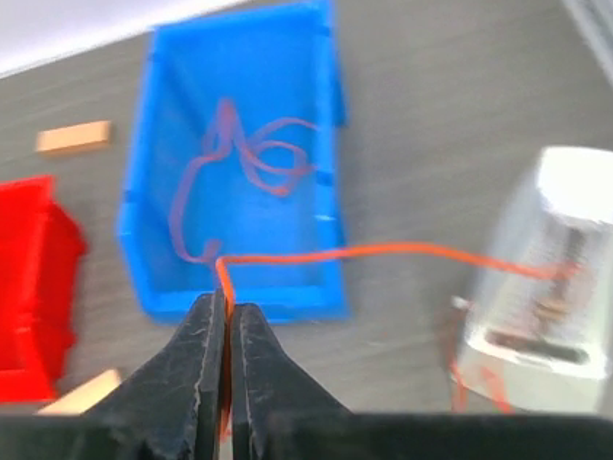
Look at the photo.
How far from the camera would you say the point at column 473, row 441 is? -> Maybe 3.5 cm.
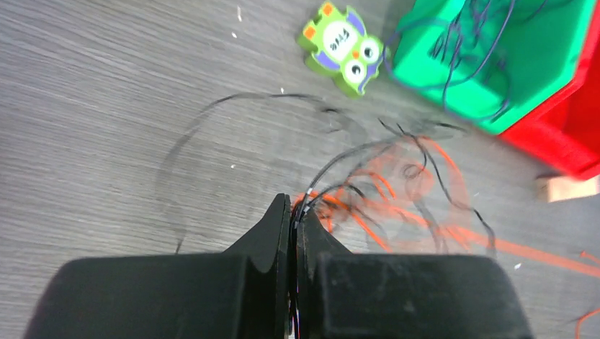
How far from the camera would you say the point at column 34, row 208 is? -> Maybe 20.6 cm.
